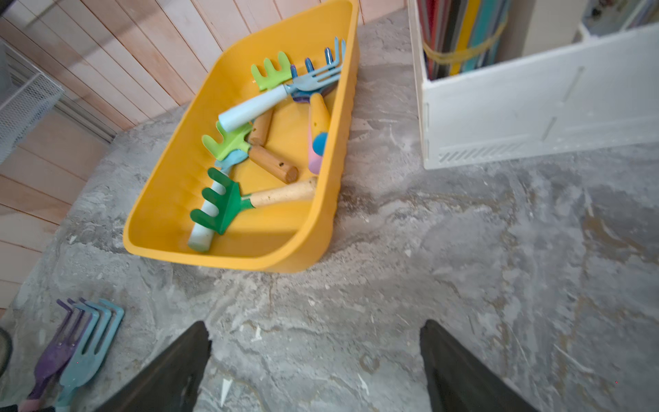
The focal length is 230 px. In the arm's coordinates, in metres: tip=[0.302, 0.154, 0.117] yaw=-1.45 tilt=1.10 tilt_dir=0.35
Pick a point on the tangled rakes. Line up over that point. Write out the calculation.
Tangled rakes: at (270, 162)
Where the gripper would land: (374, 350)
Offset right in the picture ≈ -0.096 m
Offset up in the picture ≈ 0.187 m
Picture right, in the arm's axes = (cos(yaw), sin(yaw)) = (cos(-1.45), sin(-1.45)) = (0.121, -0.993)
Picture up, in the arm's axes = (-sin(yaw), cos(yaw)) = (0.993, 0.121)
Move = offset right × picture right + offset up × picture up = -0.096 × (0.121, -0.993) + 0.187 × (0.993, 0.121) = (0.174, 0.118) m
Target = tip + move = (0.302, 0.154) + (0.174, 0.118) = (0.476, 0.272) m
Length of the move = √(0.174² + 0.118²) = 0.210 m
Lined up before moving (within 0.02 m)? 0.210 ≥ 0.02, so no
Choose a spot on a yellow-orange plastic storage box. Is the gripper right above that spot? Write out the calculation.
Yellow-orange plastic storage box: at (171, 186)
Where the gripper would land: (374, 350)
Offset right in the picture ≈ -0.227 m
Offset up in the picture ≈ 0.173 m
Picture right, in the arm's axes = (cos(yaw), sin(yaw)) = (cos(-1.45), sin(-1.45)) = (0.121, -0.993)
Picture up, in the arm's axes = (-sin(yaw), cos(yaw)) = (0.993, 0.121)
Move = offset right × picture right + offset up × picture up = -0.227 × (0.121, -0.993) + 0.173 × (0.993, 0.121) = (0.144, 0.246) m
Target = tip + move = (0.302, 0.154) + (0.144, 0.246) = (0.446, 0.400) m
Length of the move = √(0.144² + 0.246²) = 0.285 m
Lined up (within 0.02 m)? 0.285 ≥ 0.02, so no
